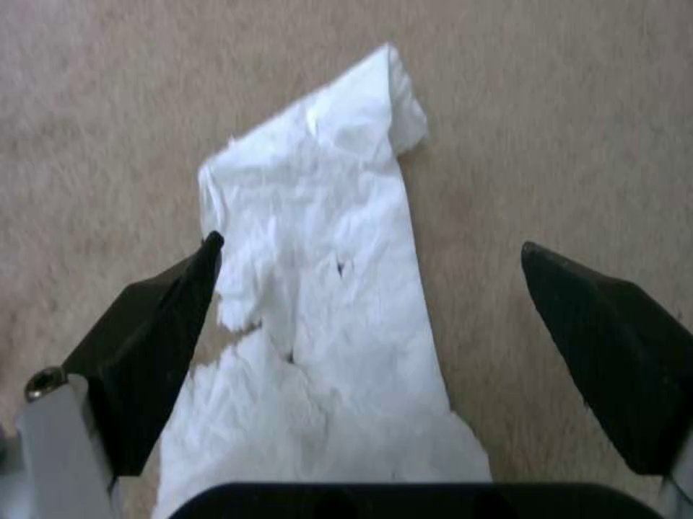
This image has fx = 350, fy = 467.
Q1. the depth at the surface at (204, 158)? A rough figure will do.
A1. 18 cm.

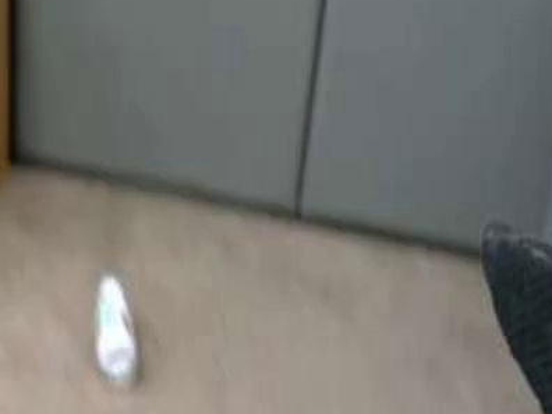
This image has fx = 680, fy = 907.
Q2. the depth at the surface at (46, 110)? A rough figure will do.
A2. 119 cm.

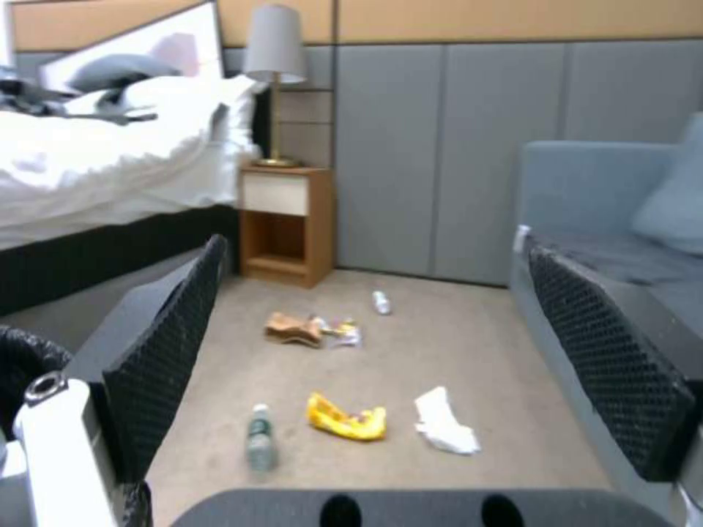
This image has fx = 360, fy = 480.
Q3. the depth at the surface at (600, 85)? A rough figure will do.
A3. 157 cm.

